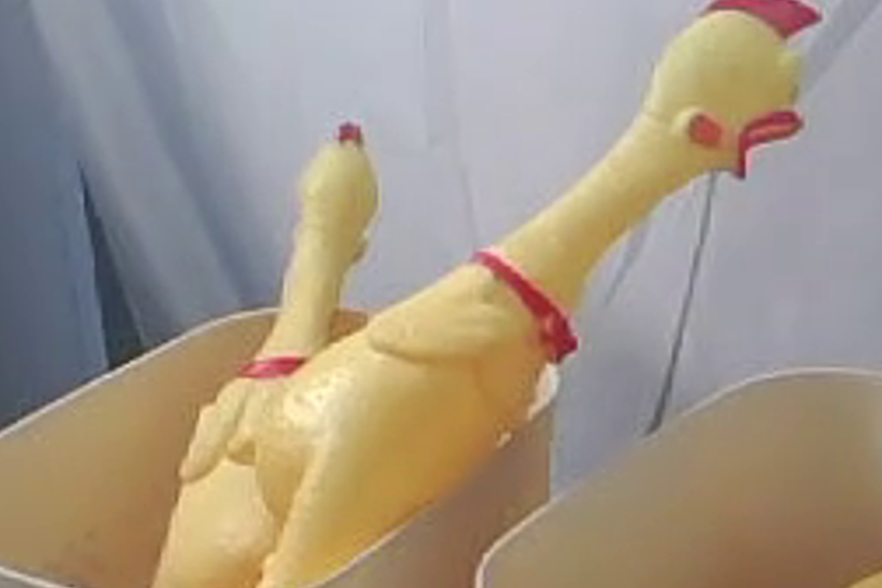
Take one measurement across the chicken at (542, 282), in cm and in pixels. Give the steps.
Physical span ≈ 25.3 cm
Edges: (274, 521), (795, 59)
Span in pixels = sqrt((795 - 274)^2 + (521 - 59)^2) = 696 px
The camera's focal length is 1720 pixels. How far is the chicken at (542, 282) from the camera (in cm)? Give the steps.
Distance from the camera = focal length * physical span / span in pixels = 1720 * 25.3 / 696 = 62.5 cm
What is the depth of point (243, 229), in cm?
104.0
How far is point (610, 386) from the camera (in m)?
0.895
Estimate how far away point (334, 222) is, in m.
0.779
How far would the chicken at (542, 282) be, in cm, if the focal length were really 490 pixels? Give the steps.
Distance from the camera = focal length * physical span / span in pixels = 490 * 25.3 / 696 = 17.8 cm
